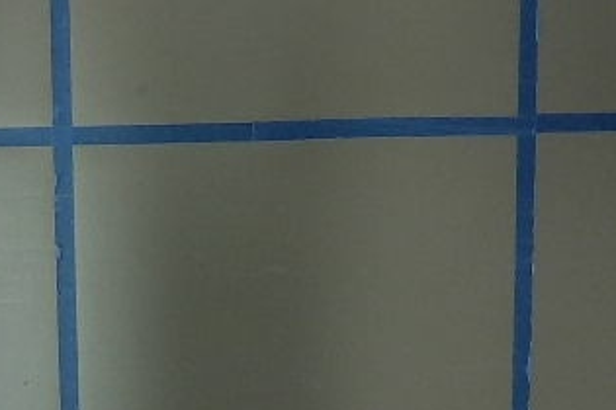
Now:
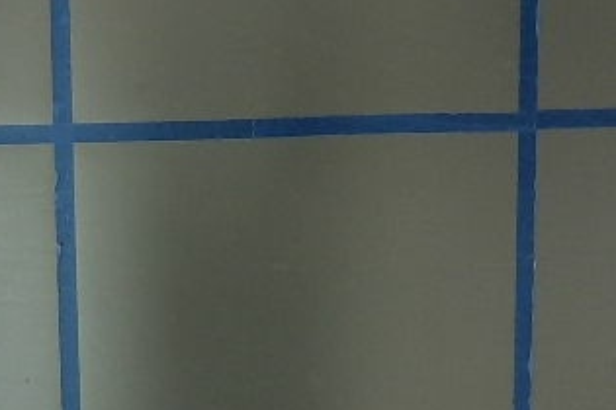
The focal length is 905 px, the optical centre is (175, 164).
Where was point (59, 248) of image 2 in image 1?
[58, 251]
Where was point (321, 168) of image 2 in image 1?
[320, 172]
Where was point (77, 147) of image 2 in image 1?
[76, 150]
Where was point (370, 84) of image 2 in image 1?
[369, 88]
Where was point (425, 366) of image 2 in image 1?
[423, 369]
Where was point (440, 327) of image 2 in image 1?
[439, 330]
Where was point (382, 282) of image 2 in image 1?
[381, 285]
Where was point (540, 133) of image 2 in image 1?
[539, 137]
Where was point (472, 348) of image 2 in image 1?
[470, 352]
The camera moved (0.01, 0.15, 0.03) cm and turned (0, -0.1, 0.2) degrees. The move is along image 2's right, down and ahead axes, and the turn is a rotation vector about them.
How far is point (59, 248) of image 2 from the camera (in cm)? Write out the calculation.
In image 1: (58, 251)
Lens distortion: small
With the camera's turn undone = (58, 251) rotated by (0, 0.1, -0.2) degrees = (60, 251)
Disparity in y = 251 − 248 = 3 px, too small to triangulate
Depth by eye ≈ 47.2 cm
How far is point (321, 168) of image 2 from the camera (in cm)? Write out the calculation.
In image 1: (320, 172)
Lens distortion: small
With the camera's turn undone = (320, 172) rotated by (0, 0.1, -0.2) degrees = (322, 171)
Disparity in y = 171 − 168 = 3 px, too small to triangulate
Depth by eye ≈ 47.1 cm
